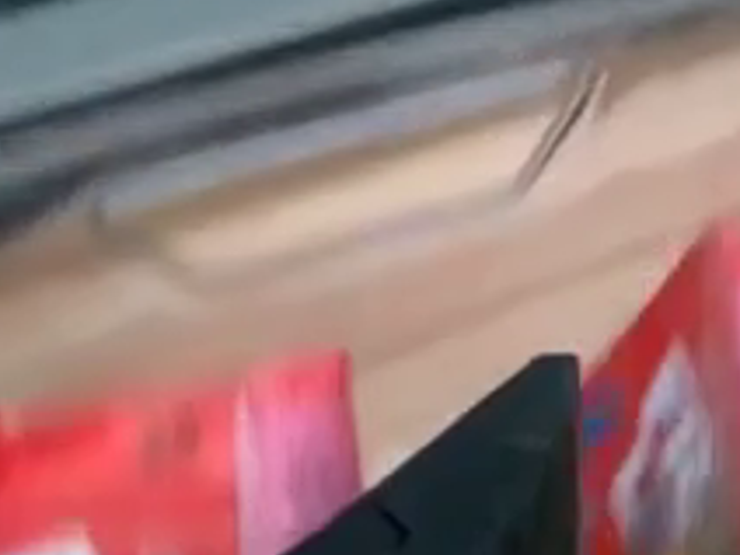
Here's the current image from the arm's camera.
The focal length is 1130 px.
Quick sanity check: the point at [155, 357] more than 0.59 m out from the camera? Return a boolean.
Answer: false
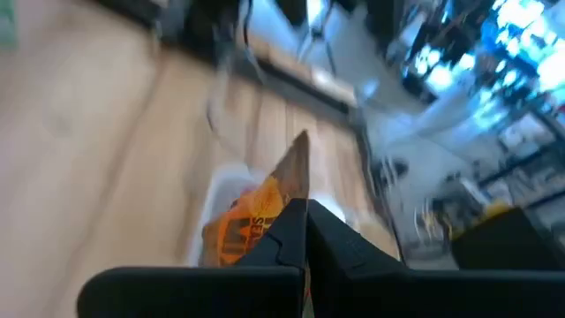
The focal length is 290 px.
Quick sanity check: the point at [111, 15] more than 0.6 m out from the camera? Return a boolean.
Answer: false
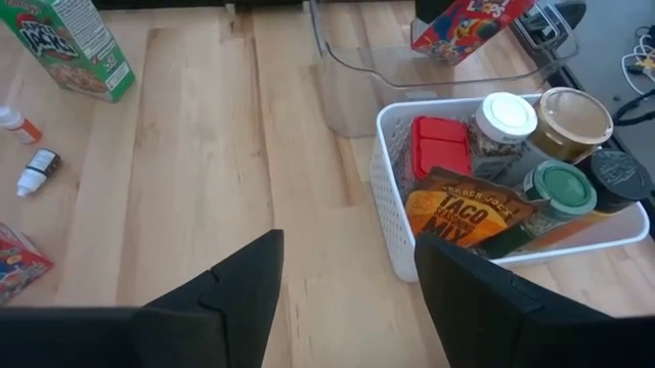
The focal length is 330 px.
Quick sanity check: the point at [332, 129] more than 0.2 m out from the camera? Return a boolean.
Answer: true
